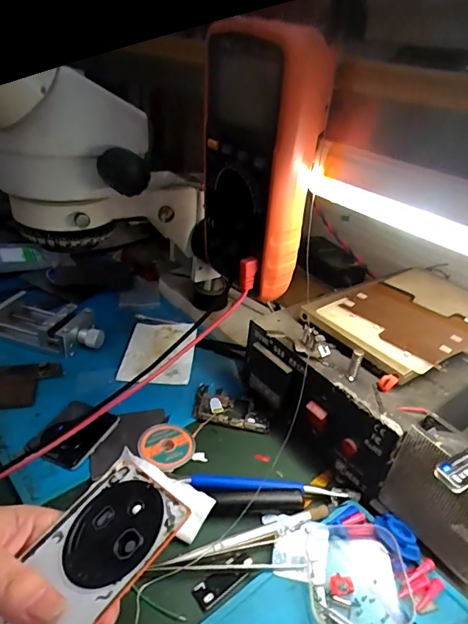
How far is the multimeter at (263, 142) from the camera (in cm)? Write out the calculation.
Opposite edges: (279, 21), (261, 300)
Actual size ≈ 19.8 cm
Size in pixels = sqrt((279 - 261)^2 + (300 - 21)^2) = 280 px
Focal length ≈ 440 px
Distance = focal length * actual size / size in pixels = 440 * 19.8 / 280 = 31.1 cm
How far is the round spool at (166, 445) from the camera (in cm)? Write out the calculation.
Opposite edges: (137, 447), (195, 447)
Actual size ≈ 4.8 cm
Size in pixels = 195 - 137 = 58 px
Distance = focal length * actual size / size in pixels = 440 * 4.8 / 58 = 36.4 cm
